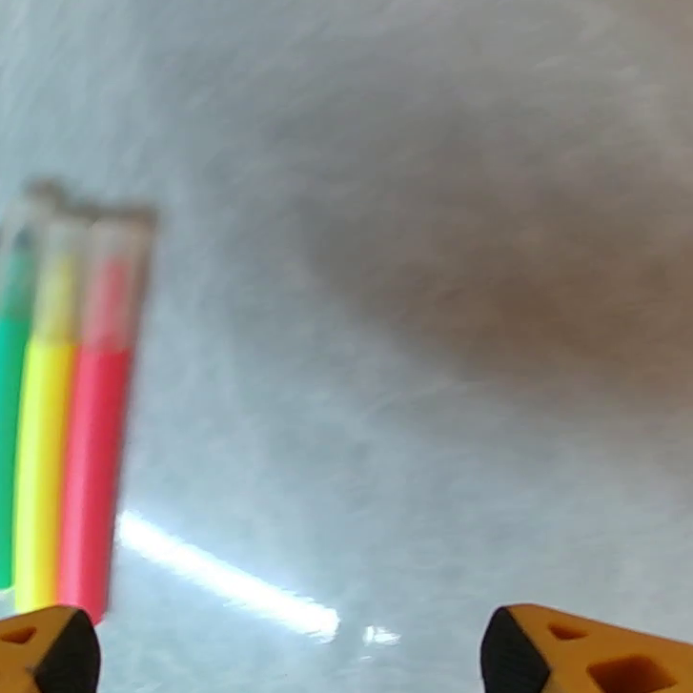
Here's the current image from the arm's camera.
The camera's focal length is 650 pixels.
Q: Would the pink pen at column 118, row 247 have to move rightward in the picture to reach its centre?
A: Yes.
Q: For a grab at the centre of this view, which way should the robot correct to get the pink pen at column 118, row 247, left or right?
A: Left.
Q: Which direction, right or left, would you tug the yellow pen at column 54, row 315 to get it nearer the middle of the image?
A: Right.
